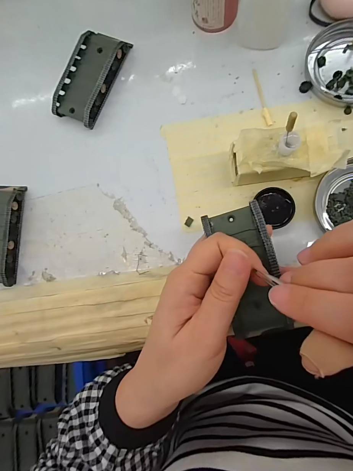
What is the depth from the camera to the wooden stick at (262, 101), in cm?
24.9
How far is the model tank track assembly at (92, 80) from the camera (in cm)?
26.6
